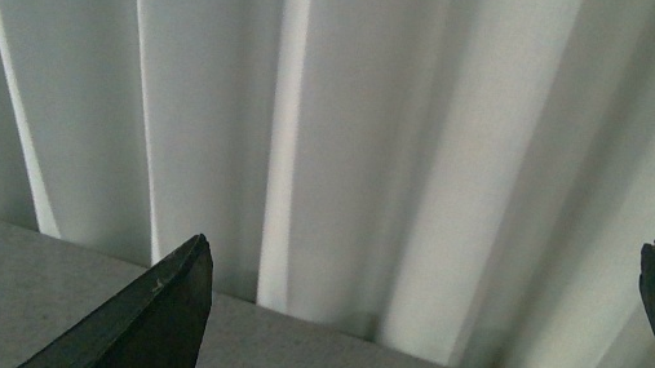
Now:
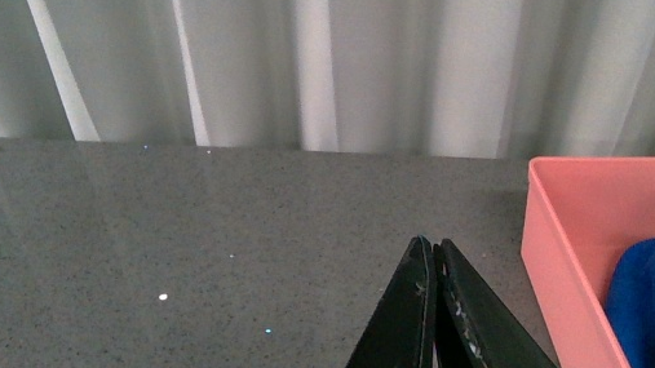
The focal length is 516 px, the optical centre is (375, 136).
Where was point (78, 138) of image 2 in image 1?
[41, 230]
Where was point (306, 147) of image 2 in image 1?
[257, 299]
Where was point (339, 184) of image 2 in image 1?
[269, 361]
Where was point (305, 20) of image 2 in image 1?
[269, 192]
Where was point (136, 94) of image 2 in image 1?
[104, 205]
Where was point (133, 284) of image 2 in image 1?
out of view
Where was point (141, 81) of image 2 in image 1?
[111, 194]
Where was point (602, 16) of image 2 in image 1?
[583, 265]
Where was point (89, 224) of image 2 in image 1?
[2, 353]
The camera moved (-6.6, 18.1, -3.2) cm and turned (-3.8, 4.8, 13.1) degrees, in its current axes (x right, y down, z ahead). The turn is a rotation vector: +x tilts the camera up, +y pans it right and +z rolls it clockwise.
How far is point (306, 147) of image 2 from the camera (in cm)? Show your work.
In image 1: (257, 299)
Lens distortion: small
Corrected for the turn = (257, 299) rotated by (3.8, -4.8, -13.1) degrees = (250, 292)
Shift in y = 292 − 147 = 145 px
Pixels from centre = 292 − 136 = 156 px
Depth = (focal length × move down − pixels from centre × move ahead) / shift = (516 × 18.1 − 156 × (-3.2)) / 145 = (9339.6 − (-499.2)) / 145 = 9838.8 / 145 = 67.9 cm
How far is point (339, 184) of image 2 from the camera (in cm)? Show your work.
In image 1: (269, 361)
Lens distortion: small
Corrected for the turn = (269, 361) rotated by (3.8, -4.8, -13.1) degrees = (277, 348)
Shift in y = 348 − 184 = 164 px
Pixels from centre = 348 − 136 = 212 px
Depth = (focal length × move down − pixels from centre × move ahead) / shift = (516 × 18.1 − 212 × (-3.2)) / 164 = (9339.6 − (-678.4)) / 164 = 10018 / 164 = 61.1 cm
